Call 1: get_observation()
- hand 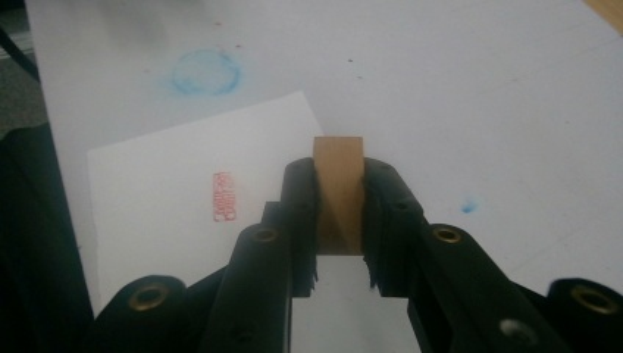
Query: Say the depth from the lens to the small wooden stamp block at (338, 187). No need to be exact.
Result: The estimated depth of the small wooden stamp block at (338, 187) from the camera is 0.10 metres.
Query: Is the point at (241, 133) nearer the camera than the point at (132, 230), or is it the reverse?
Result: Comparing the point at (241, 133) with the point at (132, 230), the nearer to the camera is the point at (132, 230).
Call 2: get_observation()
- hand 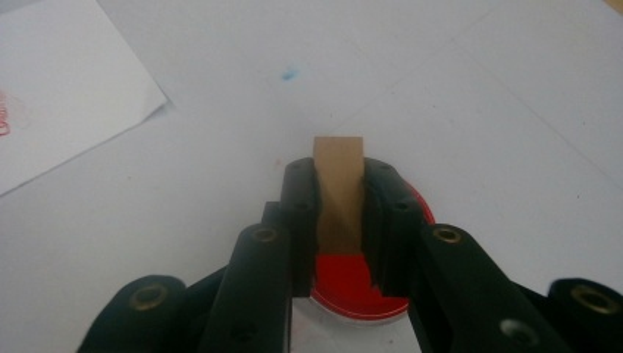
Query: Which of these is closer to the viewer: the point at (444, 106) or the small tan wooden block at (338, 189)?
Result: Between the point at (444, 106) and the small tan wooden block at (338, 189), the one closer to the camera is the small tan wooden block at (338, 189).
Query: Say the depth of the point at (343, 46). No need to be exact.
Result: Seen from the camera, the point at (343, 46) lies at a depth of 0.21 metres.
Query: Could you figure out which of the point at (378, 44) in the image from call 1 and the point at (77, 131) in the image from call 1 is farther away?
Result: Looking at the point at (378, 44) in the image from call 1 and the point at (77, 131) in the image from call 1, the one further back is the point at (378, 44) in the image from call 1.
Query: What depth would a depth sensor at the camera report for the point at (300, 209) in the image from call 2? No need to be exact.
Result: The point at (300, 209) in the image from call 2 sits 0.08 metres from the camera.
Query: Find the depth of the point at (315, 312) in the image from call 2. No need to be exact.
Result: The depth at the point at (315, 312) in the image from call 2 is 0.15 metres.
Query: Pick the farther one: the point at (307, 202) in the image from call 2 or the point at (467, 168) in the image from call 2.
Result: Of the point at (307, 202) in the image from call 2 and the point at (467, 168) in the image from call 2, the one farther from the camera is the point at (467, 168) in the image from call 2.
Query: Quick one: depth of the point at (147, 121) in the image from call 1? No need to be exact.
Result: Measured from the camera, the point at (147, 121) in the image from call 1 is 0.21 metres away.
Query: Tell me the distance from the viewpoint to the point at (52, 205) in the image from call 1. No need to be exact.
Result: The camera is separated from the point at (52, 205) in the image from call 1 by 0.21 metres.
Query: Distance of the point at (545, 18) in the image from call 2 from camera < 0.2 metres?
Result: No
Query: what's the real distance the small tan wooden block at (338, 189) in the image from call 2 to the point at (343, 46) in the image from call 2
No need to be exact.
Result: The distance from the small tan wooden block at (338, 189) in the image from call 2 to the point at (343, 46) in the image from call 2 is 0.15 metres.
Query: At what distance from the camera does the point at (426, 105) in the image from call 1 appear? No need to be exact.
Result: In camera coordinates, the point at (426, 105) in the image from call 1 has a depth of 0.25 metres.
